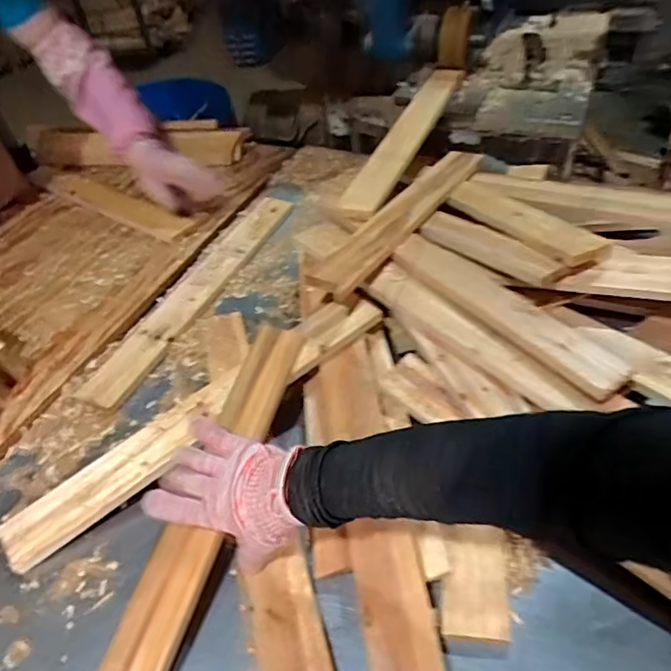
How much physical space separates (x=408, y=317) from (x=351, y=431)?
0.160 m

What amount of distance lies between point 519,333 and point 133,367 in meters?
0.506

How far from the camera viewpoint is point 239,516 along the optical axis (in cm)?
45.4

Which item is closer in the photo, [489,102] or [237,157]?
[489,102]

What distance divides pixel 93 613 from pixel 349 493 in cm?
31.2

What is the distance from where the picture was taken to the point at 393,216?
0.765m

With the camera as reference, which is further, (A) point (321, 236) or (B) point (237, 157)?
(B) point (237, 157)

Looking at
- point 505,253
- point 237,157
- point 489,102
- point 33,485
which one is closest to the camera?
point 33,485

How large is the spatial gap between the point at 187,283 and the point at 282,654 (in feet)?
1.836

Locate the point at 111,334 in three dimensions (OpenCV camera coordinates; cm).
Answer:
(-33.1, -0.1, 78.4)

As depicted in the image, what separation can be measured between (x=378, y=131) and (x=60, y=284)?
712 millimetres

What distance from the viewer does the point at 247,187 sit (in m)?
1.070

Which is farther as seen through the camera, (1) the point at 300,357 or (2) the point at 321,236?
(2) the point at 321,236

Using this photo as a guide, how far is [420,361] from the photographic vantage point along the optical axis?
62.9 cm

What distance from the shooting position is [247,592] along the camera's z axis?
19.86 inches

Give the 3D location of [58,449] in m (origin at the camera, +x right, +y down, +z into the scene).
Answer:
(-0.341, 0.140, 0.652)

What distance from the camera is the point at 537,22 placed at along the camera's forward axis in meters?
1.275

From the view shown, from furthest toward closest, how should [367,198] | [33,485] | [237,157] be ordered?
1. [237,157]
2. [367,198]
3. [33,485]

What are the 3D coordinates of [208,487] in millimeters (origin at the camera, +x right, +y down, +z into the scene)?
(-120, 144, 502)

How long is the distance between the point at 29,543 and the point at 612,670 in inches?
22.07

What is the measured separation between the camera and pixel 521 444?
314 millimetres

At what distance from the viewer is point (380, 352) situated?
658 mm

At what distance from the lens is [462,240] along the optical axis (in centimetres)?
75.8
